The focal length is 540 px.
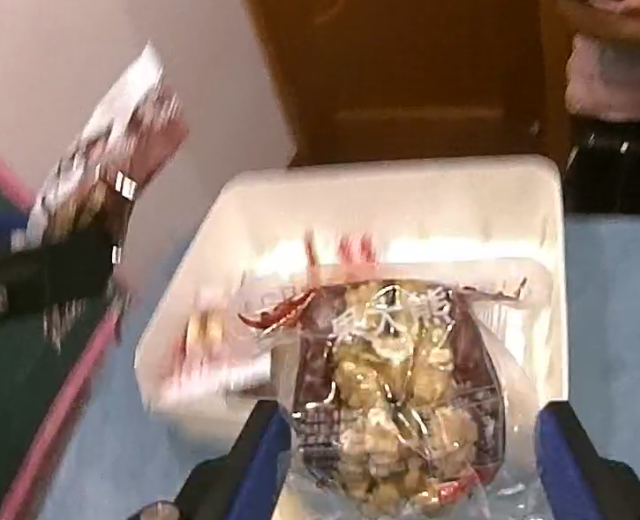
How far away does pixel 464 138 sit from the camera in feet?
5.203

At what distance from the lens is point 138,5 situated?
113.9cm

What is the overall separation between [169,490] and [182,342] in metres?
0.127

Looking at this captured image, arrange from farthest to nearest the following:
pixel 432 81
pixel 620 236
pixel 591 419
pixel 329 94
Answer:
pixel 329 94 > pixel 432 81 > pixel 620 236 > pixel 591 419

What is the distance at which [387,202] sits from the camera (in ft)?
1.609

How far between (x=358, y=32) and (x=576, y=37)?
615 mm

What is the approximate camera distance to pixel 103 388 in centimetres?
50.6

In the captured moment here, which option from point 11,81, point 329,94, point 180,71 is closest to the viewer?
point 11,81

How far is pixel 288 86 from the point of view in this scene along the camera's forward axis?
1.696m

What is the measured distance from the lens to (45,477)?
67.6 centimetres

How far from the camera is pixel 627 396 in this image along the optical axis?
13.15 inches

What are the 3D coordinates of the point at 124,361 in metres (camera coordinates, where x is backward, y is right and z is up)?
(-0.524, -0.204, -0.102)

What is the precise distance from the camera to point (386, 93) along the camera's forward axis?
1580 millimetres

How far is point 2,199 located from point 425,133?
126.6cm

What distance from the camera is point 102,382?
511 mm

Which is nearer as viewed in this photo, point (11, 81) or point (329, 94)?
point (11, 81)

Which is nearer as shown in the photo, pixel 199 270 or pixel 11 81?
pixel 199 270

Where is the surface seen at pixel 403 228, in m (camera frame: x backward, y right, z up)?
(-0.504, 0.079, 0.030)

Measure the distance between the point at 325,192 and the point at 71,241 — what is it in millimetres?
381

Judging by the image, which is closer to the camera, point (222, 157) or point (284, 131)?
point (222, 157)

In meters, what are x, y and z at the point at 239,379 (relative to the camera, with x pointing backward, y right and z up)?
(-0.369, -0.057, -0.082)

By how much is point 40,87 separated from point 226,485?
1.091 metres

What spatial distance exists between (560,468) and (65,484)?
18.96 inches
